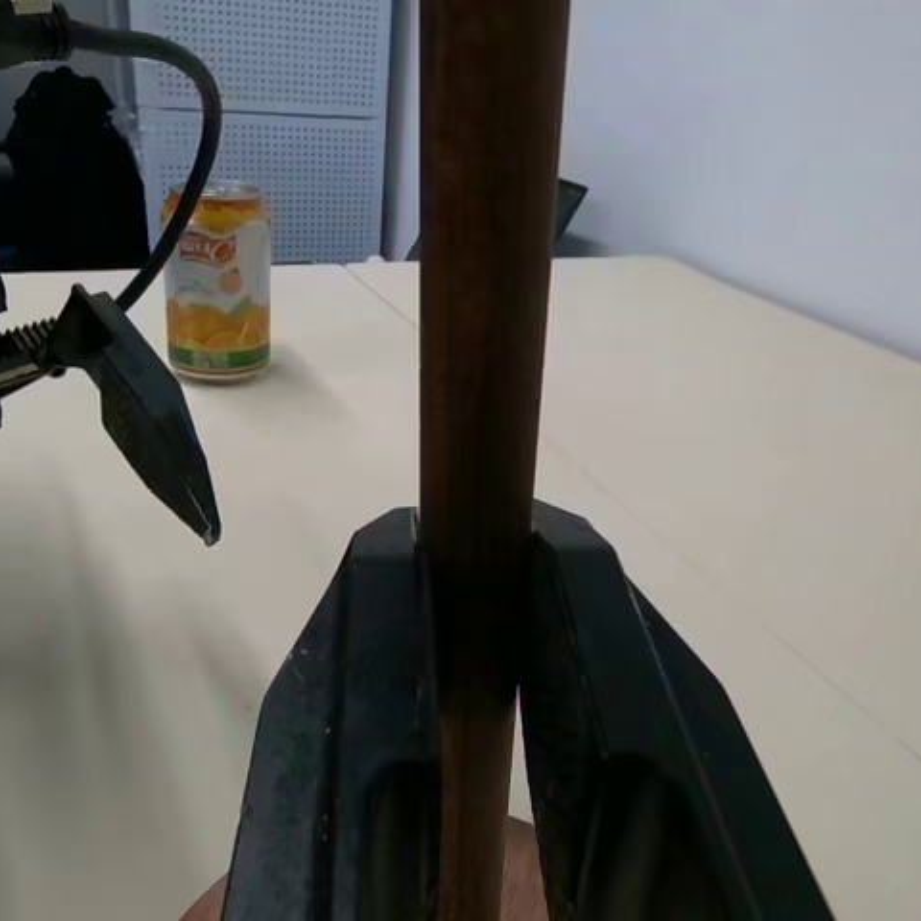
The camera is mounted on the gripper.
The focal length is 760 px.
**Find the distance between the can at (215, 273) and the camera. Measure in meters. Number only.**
0.422

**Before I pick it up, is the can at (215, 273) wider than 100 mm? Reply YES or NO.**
NO

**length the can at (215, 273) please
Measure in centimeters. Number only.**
10.9

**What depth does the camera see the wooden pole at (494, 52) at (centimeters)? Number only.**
6.3

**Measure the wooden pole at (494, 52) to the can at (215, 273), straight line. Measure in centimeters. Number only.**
38.0

